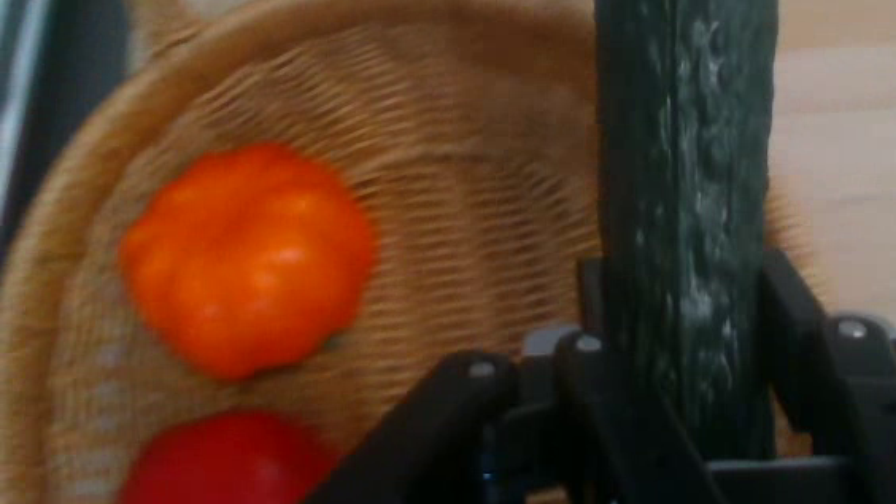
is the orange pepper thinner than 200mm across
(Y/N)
Y
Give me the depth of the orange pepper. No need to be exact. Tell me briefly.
The orange pepper lies at roughly 293mm from the camera.
